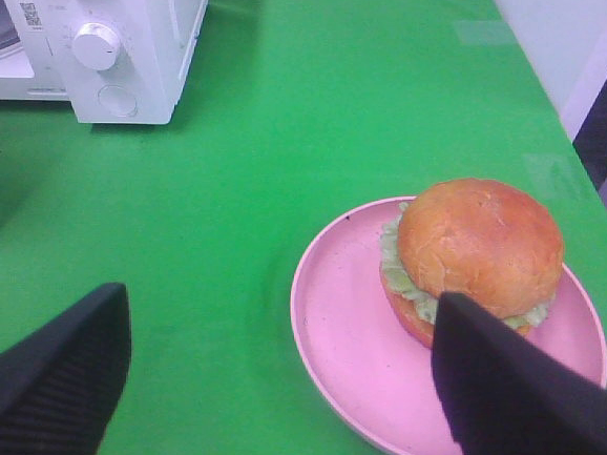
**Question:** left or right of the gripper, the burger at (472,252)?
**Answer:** Right

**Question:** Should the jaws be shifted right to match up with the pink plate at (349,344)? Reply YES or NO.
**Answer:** YES

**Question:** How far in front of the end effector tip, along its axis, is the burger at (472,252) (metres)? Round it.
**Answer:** 0.15 metres

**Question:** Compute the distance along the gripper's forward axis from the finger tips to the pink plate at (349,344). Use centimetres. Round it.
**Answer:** 20 centimetres

